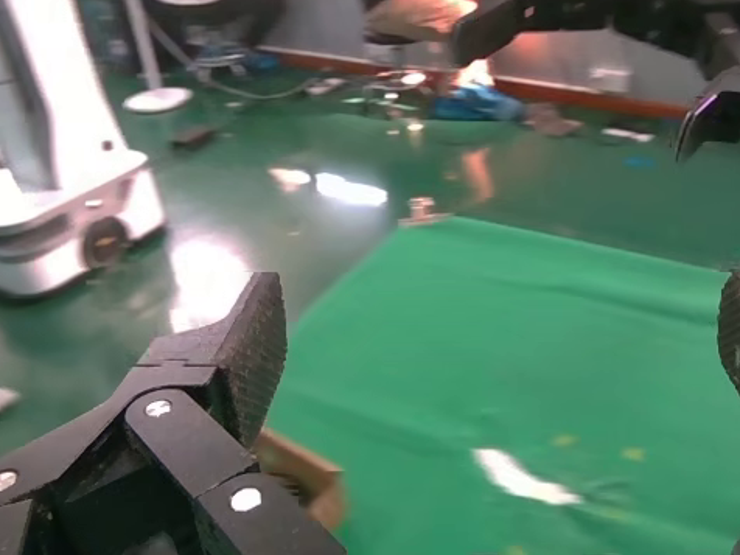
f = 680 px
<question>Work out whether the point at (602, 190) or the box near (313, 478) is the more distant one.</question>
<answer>point at (602, 190)</answer>
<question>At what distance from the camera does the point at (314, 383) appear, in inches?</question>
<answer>27.9</answer>
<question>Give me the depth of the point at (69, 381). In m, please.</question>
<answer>2.034</answer>
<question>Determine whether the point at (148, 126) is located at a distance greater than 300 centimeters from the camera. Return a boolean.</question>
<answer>true</answer>
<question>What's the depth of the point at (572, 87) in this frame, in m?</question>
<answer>3.499</answer>
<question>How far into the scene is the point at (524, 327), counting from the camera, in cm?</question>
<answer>73.7</answer>
